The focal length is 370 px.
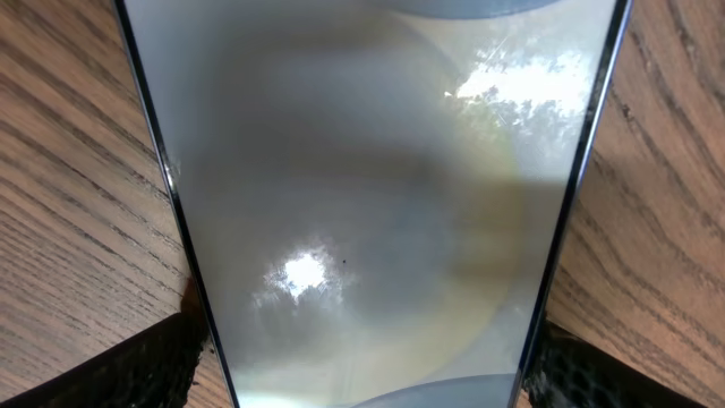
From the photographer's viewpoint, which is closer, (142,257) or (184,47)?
(184,47)

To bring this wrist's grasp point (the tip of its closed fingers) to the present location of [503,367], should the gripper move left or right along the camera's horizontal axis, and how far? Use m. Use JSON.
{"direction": "right", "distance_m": 0.035}

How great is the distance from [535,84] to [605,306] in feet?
0.20

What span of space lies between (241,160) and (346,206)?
0.02m

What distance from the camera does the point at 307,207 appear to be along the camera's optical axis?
7.2 centimetres

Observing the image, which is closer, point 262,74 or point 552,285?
point 262,74

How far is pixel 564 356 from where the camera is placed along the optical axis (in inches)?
3.10

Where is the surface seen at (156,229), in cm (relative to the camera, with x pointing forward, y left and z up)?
(8.2, 4.7, -0.6)

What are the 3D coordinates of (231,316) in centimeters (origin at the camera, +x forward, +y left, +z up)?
(8.5, 3.1, -2.6)

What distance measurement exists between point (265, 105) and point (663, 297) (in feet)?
0.33

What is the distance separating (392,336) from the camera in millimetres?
85

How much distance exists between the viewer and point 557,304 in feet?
0.30

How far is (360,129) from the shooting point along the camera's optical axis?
0.07m

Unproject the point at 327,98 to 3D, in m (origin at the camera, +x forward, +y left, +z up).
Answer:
(0.063, 0.006, 0.018)

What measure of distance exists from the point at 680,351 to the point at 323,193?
4.11 inches

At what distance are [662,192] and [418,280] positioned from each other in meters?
0.05

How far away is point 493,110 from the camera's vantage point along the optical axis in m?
0.06

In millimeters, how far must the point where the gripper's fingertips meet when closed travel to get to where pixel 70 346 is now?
80

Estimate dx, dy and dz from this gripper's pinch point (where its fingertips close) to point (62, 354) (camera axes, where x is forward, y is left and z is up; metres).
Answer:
(0.007, 0.084, -0.008)

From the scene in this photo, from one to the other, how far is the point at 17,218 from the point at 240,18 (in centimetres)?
7.1

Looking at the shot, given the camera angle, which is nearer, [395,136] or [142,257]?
[395,136]

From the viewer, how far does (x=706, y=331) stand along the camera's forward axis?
0.09 metres

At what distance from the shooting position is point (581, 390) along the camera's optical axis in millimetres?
73

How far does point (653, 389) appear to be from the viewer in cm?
6.0
